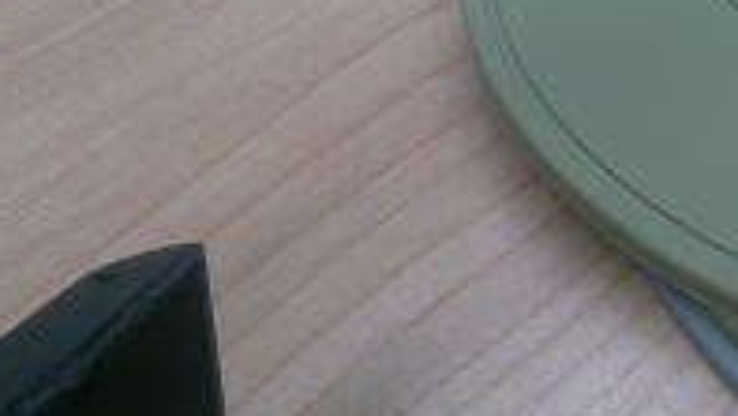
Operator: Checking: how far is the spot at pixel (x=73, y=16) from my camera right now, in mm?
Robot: 175 millimeters
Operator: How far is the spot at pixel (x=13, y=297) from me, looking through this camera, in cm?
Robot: 14.1 centimeters
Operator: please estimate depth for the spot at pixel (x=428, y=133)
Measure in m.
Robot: 0.138 meters
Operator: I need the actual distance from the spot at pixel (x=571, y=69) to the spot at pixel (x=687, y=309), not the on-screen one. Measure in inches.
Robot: 1.6 inches
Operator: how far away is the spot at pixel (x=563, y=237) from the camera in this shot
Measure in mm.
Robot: 122 millimeters
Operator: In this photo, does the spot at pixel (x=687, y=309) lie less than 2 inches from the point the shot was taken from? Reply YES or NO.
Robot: NO
